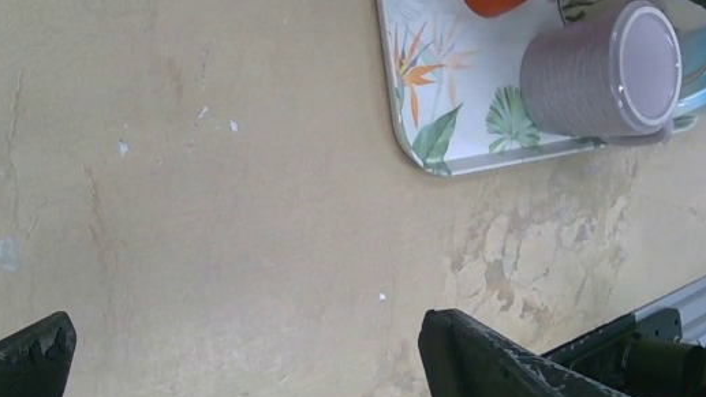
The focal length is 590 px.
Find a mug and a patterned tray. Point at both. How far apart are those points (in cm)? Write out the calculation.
Mug: pixel (601, 74), depth ≈ 43.1 cm
Patterned tray: pixel (463, 128), depth ≈ 46.5 cm
Gap in the image plane ≈ 9.9 cm
Depth gap = 46.5 - 43.1 = 3.4 cm
Straight-line distance = √(gap in the image plane² + depth gap²) = √(9.9² + 3.4²) = 10.5 cm
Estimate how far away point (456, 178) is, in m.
0.47
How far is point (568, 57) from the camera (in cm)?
45.5
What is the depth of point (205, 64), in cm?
35.6
